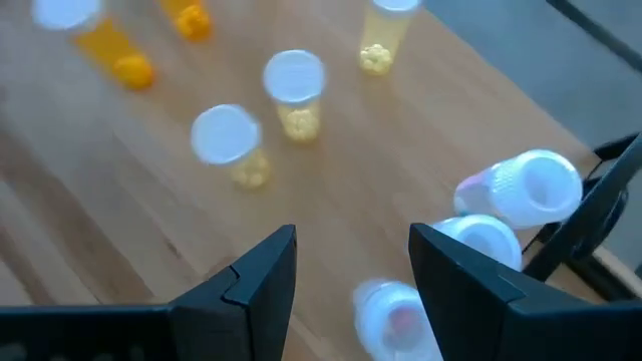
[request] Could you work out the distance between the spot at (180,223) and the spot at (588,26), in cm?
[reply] 175.2
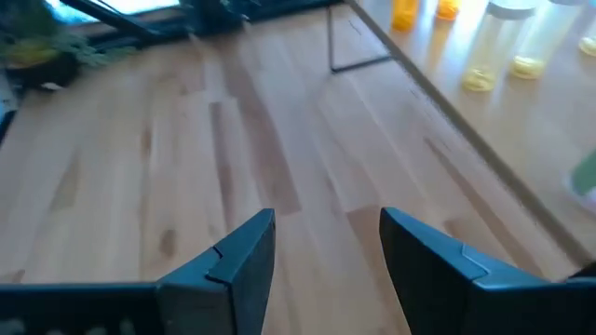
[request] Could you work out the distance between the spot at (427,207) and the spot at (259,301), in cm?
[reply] 28.9
